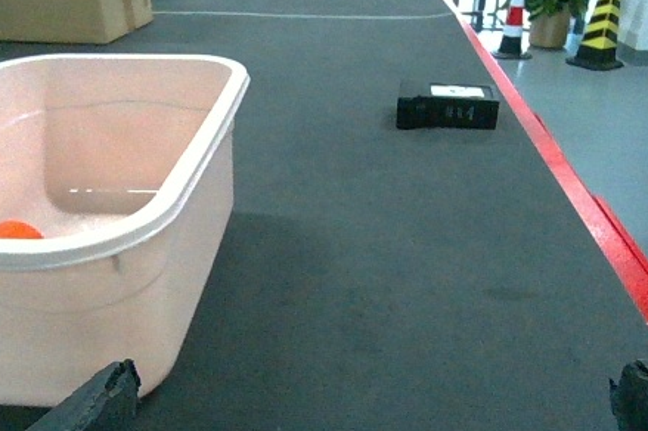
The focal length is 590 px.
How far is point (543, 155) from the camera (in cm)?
74.5
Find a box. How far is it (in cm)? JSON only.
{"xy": [446, 108], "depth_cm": 81.4}
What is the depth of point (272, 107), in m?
0.900
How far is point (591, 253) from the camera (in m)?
0.542
